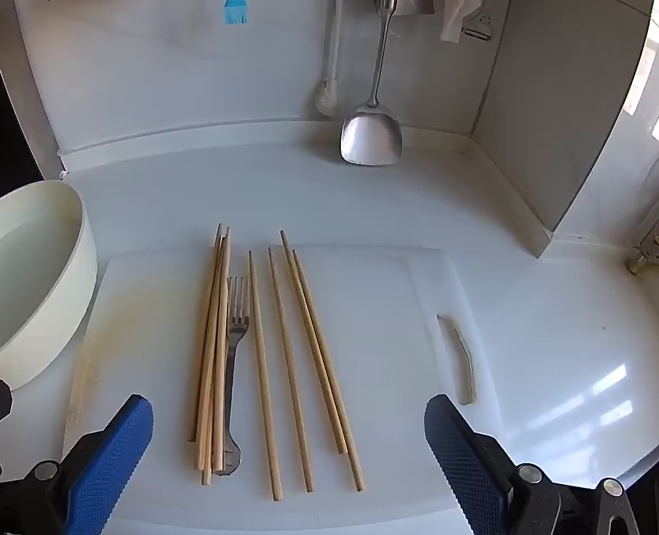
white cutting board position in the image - (x=387, y=433)
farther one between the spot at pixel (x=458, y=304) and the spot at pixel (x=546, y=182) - The spot at pixel (x=546, y=182)
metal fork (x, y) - (x=234, y=345)
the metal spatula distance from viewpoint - 19 inches
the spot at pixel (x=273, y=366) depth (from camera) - 11 inches
